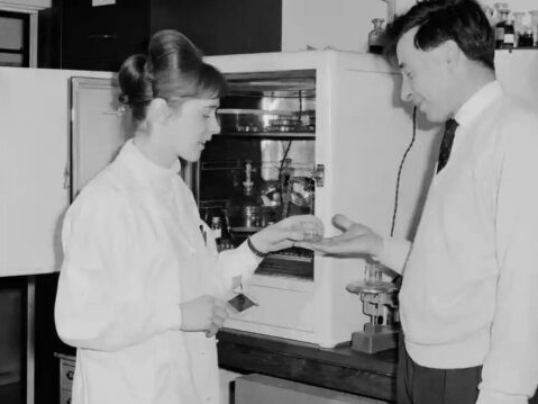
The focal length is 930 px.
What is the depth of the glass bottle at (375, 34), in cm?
292.6
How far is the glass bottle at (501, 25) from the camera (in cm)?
266.4
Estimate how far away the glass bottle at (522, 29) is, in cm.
268.6
